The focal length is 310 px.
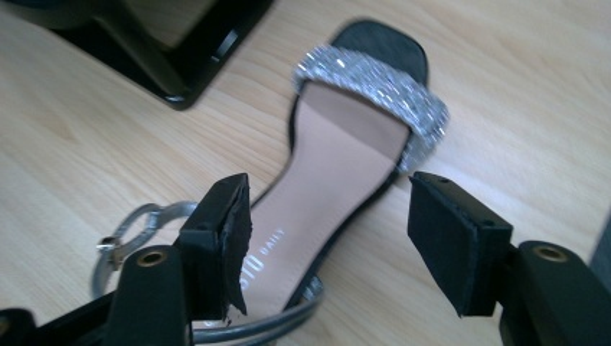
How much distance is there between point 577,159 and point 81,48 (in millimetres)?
372

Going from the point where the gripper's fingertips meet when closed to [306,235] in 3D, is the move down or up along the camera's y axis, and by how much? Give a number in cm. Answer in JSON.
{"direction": "down", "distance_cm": 2.6}

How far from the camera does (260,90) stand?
23.5 centimetres

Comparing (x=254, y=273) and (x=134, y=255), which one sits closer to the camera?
(x=134, y=255)

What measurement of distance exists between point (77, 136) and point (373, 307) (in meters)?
0.247

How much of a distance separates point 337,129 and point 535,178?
12.7 centimetres

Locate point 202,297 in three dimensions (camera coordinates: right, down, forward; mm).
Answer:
(-23, 28, 71)

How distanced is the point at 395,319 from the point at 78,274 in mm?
204

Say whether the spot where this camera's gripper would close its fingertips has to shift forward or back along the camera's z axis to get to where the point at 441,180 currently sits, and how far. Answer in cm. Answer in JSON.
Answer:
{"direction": "back", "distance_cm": 1.8}

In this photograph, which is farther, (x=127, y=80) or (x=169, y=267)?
(x=127, y=80)

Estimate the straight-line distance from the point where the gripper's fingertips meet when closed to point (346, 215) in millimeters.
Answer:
62

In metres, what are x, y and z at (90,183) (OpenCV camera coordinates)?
(-0.156, 0.008, 0.226)

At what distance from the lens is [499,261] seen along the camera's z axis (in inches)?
2.74

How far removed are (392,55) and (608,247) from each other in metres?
0.170

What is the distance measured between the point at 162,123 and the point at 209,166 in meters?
0.054

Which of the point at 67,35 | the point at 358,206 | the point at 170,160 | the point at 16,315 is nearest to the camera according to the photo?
the point at 16,315

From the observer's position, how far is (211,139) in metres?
0.226

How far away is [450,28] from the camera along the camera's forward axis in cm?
23.4

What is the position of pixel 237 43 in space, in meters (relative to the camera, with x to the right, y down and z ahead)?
(-0.053, -0.101, 0.245)

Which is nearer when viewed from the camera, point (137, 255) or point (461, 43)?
point (137, 255)

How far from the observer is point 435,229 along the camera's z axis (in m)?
0.085

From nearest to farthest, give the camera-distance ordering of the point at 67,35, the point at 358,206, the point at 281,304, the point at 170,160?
the point at 281,304 → the point at 358,206 → the point at 170,160 → the point at 67,35

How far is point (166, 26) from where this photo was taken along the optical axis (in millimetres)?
264

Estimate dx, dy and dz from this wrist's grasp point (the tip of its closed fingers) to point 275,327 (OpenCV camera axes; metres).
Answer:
(-0.020, 0.053, 0.007)

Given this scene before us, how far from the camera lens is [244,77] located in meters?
0.240

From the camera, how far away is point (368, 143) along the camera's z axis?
0.643 feet

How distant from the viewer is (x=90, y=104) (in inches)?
9.73
